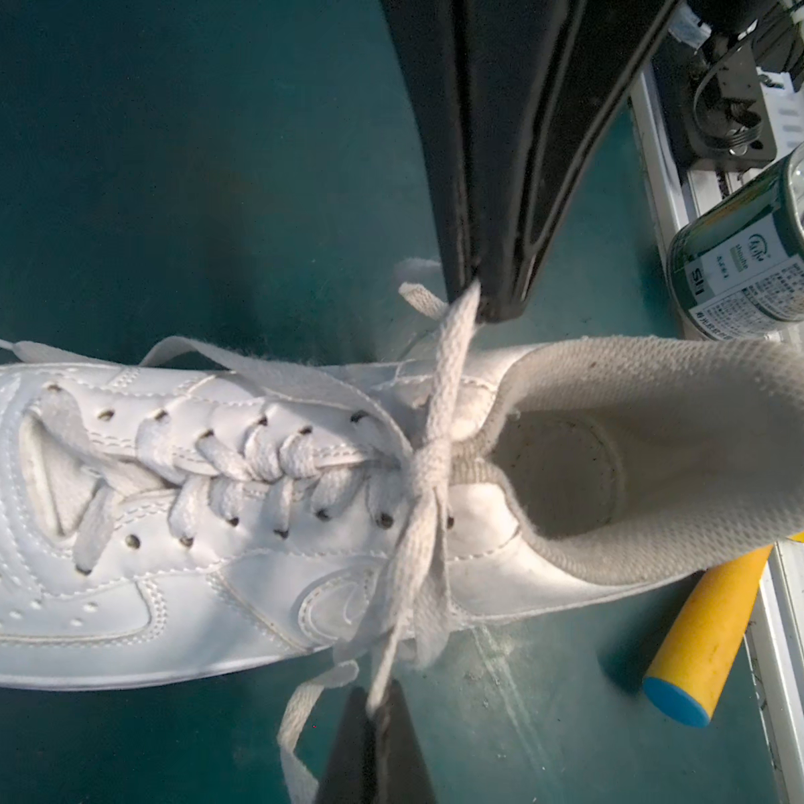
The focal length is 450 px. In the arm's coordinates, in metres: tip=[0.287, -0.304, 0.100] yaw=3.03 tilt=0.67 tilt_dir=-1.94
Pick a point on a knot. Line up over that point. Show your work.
Knot: pixel (426, 466)
Going straight down, the gripper lands at: (343, 657)
Error right in the image ≈ 0.009 m
Error up in the image ≈ 0.044 m
Image right, in the arm's axes = (cos(yaw), sin(yaw)) = (cos(3.03), sin(3.03)) = (-0.994, 0.111)
Image up, in the arm's axes = (-sin(yaw), cos(yaw)) = (-0.111, -0.994)
Move = error right × image right + error up × image up = 0.009 × (-0.994, 0.111) + 0.044 × (-0.111, -0.994) = (-0.014, -0.043) m
New position = tip + move = (0.287, -0.304) + (-0.014, -0.043) = (0.273, -0.347) m
Length of the move = √((-0.014)² + (-0.043)²) = 0.045 m
Lined up before moving (within 0.02 m)? 0.045 ≥ 0.02, so no
